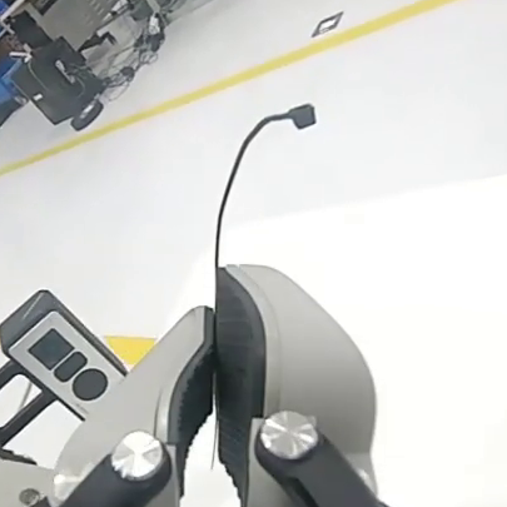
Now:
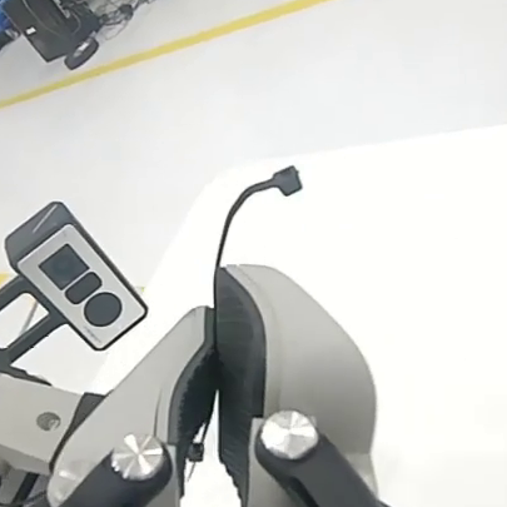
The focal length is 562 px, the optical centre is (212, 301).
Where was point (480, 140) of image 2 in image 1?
[459, 190]
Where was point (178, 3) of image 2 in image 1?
[176, 62]
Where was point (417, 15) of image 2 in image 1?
[405, 60]
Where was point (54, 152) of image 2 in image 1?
[63, 209]
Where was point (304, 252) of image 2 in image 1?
hidden
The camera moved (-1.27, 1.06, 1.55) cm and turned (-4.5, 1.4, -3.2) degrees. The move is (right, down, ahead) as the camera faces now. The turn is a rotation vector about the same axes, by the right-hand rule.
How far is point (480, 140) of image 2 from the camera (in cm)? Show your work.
In image 1: (459, 190)
Lens distortion: small
With the camera's turn undone = (459, 190) rotated by (4.5, -1.4, 3.2) degrees = (454, 159)
Parallax in x = 454 - 480 = -26 px
Pixels from centre = 454 - 212 = 242 px
Depth = (focal length × move right - pixels from centre × move ahead) / parallax = (562 × (-1.27) - 242 × 1.55) / (-26) = (-713.74 - 375.1) / (-26) = -1088.84 / (-26) = 41.9 cm
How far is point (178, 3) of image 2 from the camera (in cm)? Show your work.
In image 1: (176, 62)
Lens distortion: small
With the camera's turn undone = (176, 62) rotated by (4.5, -1.4, 3.2) degrees = (176, 5)
Parallax in x = 176 - 178 = -2 px, too small to triangulate
Depth by eye ≈ 317.1 cm
